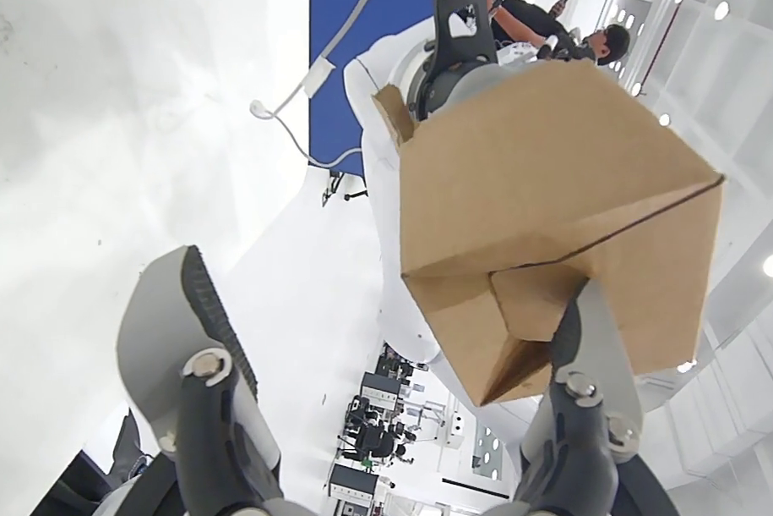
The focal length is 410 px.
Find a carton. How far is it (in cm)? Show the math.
Position in the image: (545, 190)
Edge pixels: (400, 255), (722, 194)
Span in the image = sqrt((722 - 400)^2 + (255 - 194)^2) = 328 px
Real span: about 8.3 cm
Depth = focal length * real span / span in the image = 410 * 8.3 / 328 = 10.4 cm
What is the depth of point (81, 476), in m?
0.762
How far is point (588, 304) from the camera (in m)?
0.108
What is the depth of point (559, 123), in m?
0.129
